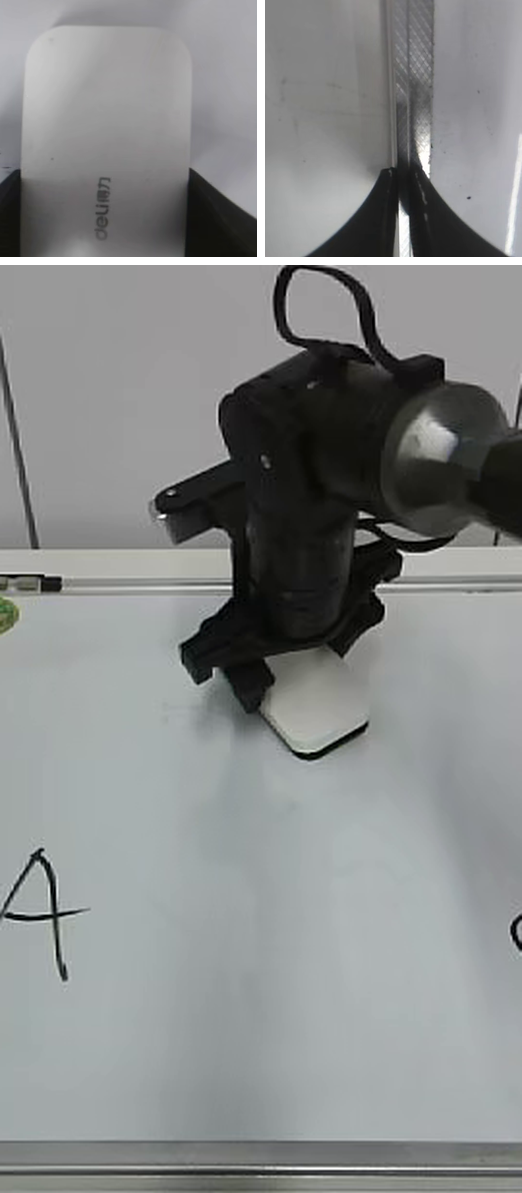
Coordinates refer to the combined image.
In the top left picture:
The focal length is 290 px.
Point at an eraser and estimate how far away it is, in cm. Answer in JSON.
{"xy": [106, 114], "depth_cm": 10.3}
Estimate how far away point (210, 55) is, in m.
0.15
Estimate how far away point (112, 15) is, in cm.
14.5
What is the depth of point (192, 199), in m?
0.10
